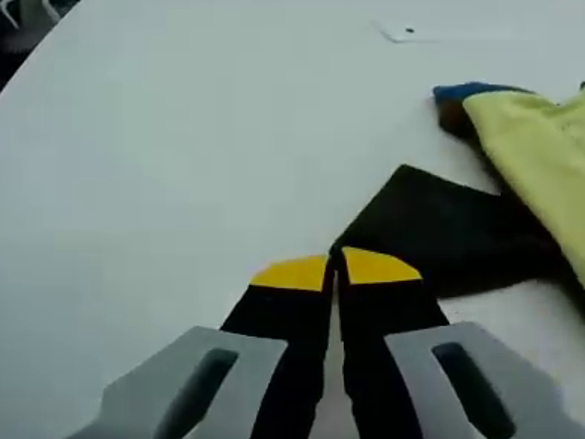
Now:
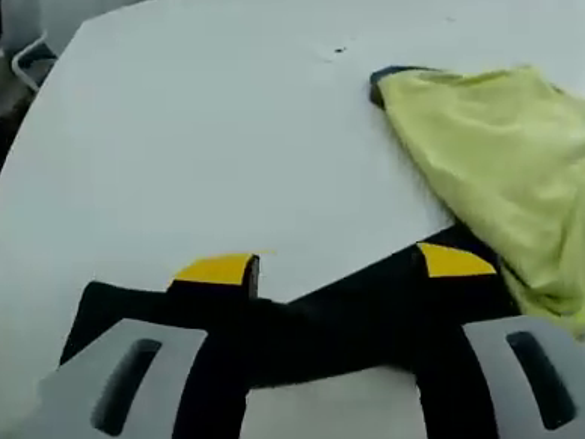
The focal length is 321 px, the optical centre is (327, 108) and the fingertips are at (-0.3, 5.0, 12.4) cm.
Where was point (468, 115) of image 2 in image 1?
[565, 150]
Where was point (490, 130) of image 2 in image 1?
[584, 166]
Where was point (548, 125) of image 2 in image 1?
out of view
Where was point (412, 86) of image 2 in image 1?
[509, 113]
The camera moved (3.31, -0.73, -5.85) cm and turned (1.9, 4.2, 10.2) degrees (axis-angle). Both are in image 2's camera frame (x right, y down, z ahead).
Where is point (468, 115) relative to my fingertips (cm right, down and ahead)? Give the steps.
Match in image 1: (565, 150)
Lens distortion: too large to triangulate
Depth: about 25.6 cm
Right of the camera: about 12.1 cm
Down from the camera: about 0.6 cm
From the fingertips = (right, down, depth) - fingertips = (12.1, 0.6, 25.6) - (-0.3, 5.0, 12.4) = (12.4, -4.4, 13.2) cm
Would closing now pinch that exact spot? no
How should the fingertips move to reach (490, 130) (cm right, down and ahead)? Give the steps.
Match in image 1: (584, 166)
Lens distortion: too large to triangulate
Depth: about 23.7 cm
Right of the camera: about 13.3 cm
Down from the camera: about 1.8 cm
From the fingertips = (right, down, depth) - fingertips = (13.3, 1.8, 23.7) - (-0.3, 5.0, 12.4) = (13.6, -3.2, 11.3) cm
Would closing now pinch that exact spot? no
